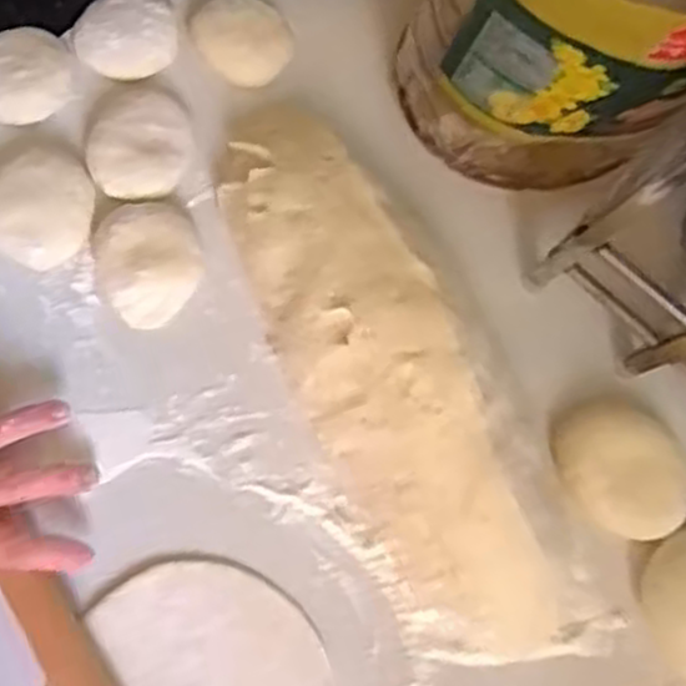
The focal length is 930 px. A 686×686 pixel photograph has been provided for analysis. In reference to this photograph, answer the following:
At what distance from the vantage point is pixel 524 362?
593 millimetres

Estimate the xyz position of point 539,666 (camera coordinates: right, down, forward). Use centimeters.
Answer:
(9.3, 15.9, 55.6)

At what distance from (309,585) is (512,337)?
0.19 metres

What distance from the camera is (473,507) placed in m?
0.52

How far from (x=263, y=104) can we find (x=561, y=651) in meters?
0.35

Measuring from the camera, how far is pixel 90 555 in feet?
1.64

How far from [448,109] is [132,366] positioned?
9.33 inches

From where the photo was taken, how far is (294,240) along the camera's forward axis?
0.55 metres

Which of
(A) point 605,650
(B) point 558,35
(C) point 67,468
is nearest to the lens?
(B) point 558,35

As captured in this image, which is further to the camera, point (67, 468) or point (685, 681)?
point (685, 681)

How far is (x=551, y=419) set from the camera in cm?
58.3

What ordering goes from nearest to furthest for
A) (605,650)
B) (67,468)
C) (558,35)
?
1. (558,35)
2. (67,468)
3. (605,650)

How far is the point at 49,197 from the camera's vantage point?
54.2 cm

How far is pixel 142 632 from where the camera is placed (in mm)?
516

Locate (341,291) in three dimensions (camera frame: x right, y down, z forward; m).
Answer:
(-0.003, -0.030, 0.524)

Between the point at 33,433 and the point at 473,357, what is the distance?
239mm

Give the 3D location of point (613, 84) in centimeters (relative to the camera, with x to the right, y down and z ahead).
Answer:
(12.9, -12.8, 47.2)

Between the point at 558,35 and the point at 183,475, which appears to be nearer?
the point at 558,35

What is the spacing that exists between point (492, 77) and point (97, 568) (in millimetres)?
336

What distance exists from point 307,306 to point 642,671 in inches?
9.78

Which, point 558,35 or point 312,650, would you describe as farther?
point 312,650

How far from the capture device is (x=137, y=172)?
22.19 inches

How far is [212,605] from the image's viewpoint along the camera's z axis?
0.53 metres
